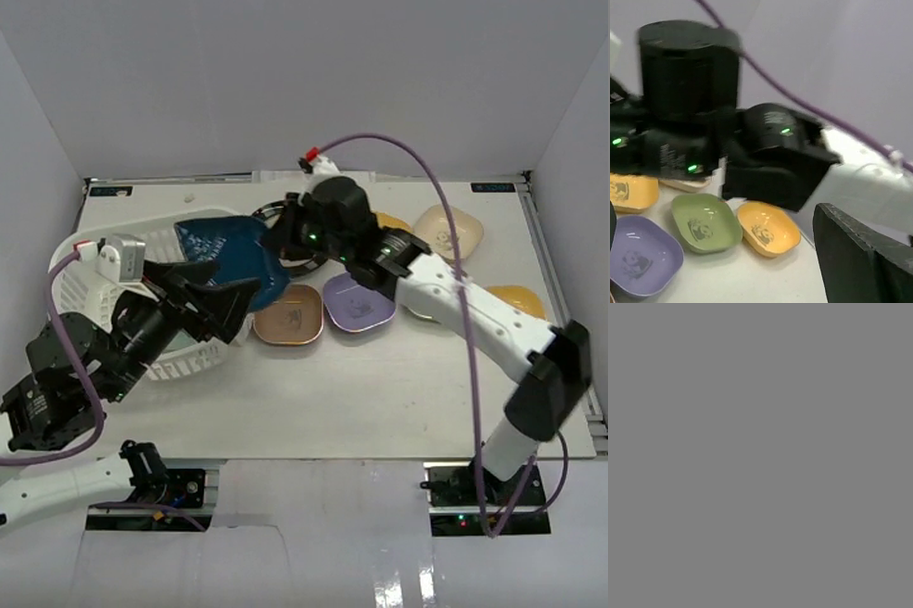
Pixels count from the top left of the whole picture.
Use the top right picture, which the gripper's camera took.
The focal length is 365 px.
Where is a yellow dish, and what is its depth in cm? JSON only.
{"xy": [624, 190], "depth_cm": 74.4}
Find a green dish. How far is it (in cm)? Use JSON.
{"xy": [705, 221], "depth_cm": 78.1}
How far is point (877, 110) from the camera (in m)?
0.78
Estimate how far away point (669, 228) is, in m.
0.73
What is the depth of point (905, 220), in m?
0.31
